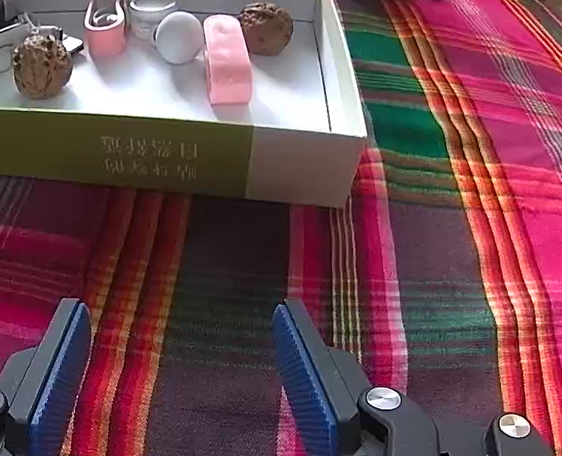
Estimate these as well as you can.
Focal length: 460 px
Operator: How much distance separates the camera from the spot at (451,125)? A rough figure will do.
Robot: 22 centimeters.
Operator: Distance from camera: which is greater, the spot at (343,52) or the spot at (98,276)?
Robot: The spot at (343,52).
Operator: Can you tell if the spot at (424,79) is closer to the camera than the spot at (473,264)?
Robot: Nope.
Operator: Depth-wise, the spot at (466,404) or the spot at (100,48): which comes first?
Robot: The spot at (466,404).
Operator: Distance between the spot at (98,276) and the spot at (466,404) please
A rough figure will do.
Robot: 13 centimeters.
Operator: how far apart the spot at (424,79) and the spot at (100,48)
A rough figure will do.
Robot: 18 centimeters.
